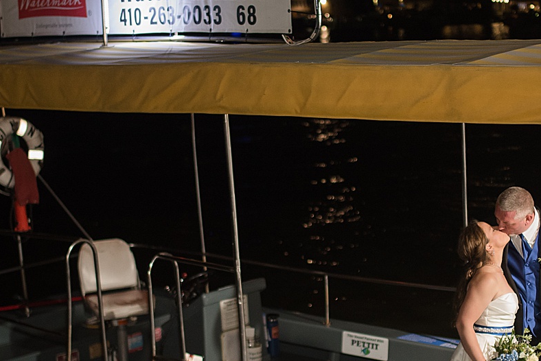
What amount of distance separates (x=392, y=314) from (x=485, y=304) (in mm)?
6332

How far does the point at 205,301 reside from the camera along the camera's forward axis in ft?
24.4

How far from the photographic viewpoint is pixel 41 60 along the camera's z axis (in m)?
6.58

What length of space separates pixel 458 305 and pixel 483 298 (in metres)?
0.17

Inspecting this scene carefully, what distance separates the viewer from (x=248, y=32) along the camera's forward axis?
7.18 metres

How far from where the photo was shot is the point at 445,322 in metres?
10.9

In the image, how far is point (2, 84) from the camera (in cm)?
633

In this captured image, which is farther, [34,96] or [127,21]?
[127,21]

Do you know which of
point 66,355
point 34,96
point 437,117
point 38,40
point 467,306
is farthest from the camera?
point 38,40

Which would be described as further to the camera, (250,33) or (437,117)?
(250,33)

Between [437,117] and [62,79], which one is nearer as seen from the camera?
[437,117]

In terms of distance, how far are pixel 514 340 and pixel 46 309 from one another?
455 centimetres

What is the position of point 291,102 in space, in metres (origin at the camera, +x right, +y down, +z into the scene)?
(0.10, -0.38, 4.87)

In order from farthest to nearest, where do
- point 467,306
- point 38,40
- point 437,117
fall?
1. point 38,40
2. point 467,306
3. point 437,117

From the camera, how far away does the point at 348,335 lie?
7343 mm

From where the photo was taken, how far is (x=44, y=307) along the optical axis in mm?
8376

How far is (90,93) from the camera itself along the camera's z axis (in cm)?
573

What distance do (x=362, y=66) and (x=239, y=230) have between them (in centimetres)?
1353

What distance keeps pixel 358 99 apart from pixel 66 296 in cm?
407

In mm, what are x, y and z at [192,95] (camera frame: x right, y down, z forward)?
(-404, -444, 5294)

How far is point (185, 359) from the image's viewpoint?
5.81 m

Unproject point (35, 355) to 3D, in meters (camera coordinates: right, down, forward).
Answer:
(-1.81, 1.36, 7.70)

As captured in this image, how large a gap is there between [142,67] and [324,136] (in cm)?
2733
